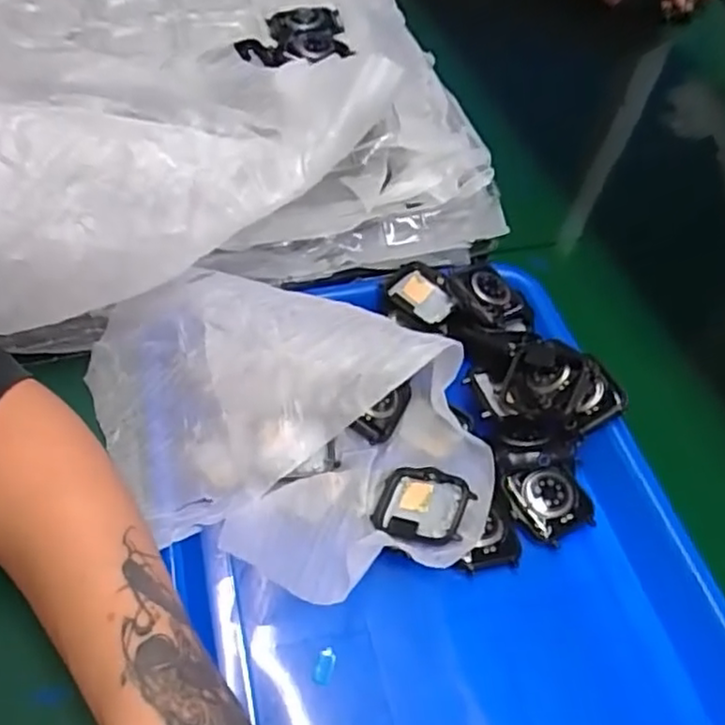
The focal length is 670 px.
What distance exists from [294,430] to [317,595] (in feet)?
0.27

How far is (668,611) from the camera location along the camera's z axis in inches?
12.97

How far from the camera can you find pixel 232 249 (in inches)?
15.90

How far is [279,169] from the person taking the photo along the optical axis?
34.8cm

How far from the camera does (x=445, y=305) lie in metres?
0.43

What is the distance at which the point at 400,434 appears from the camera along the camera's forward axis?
37.4 cm

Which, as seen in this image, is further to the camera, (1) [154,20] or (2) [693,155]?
(2) [693,155]

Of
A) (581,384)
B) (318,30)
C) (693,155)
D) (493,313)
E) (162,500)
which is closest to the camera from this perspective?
(162,500)

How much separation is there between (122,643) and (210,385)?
165 millimetres

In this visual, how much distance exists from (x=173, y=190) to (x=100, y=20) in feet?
0.66

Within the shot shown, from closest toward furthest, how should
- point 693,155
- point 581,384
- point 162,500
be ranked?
point 162,500
point 581,384
point 693,155

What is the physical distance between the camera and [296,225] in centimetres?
40.9

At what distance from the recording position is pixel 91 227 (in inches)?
13.34

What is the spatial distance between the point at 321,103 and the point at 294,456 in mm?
180

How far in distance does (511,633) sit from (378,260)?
9.00 inches

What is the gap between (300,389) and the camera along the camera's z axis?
1.087ft

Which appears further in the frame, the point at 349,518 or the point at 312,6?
the point at 312,6

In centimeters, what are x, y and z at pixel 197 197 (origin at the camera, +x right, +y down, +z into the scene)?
(-8.6, -8.3, 34.9)

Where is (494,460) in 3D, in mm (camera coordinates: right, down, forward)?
(67, 53, 361)

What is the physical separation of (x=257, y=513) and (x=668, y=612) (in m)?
0.20

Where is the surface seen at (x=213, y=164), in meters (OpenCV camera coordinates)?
(-0.079, -0.100, 0.354)

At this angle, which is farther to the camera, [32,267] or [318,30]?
[318,30]

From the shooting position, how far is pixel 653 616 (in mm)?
330
